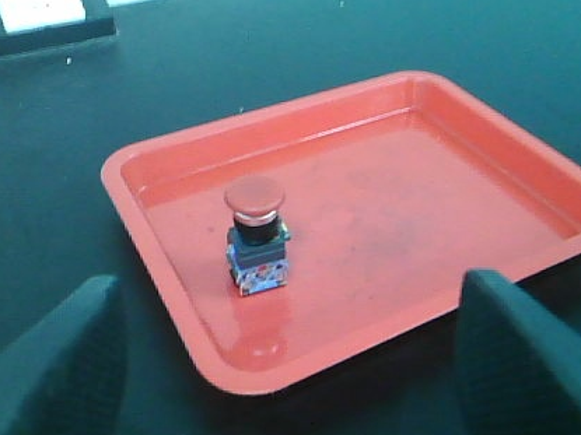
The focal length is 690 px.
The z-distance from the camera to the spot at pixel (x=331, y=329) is 448 mm.
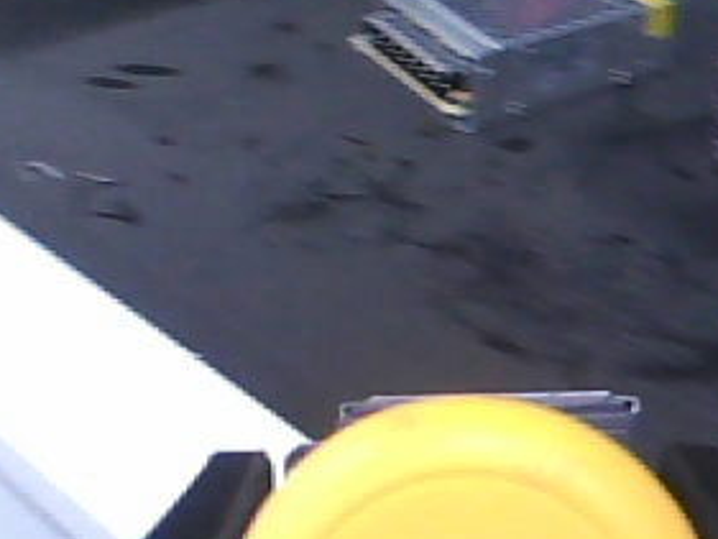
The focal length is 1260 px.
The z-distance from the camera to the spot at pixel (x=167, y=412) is 387 mm.
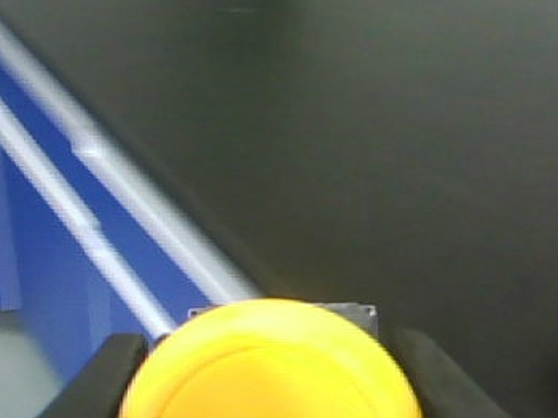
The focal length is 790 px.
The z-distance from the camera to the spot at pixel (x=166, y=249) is 759 mm.
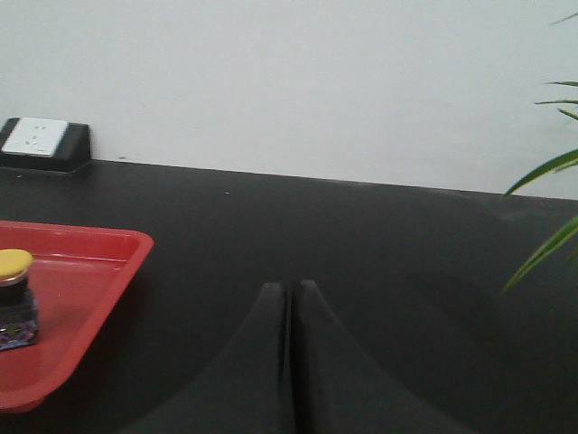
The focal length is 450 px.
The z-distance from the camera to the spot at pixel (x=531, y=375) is 397 mm.
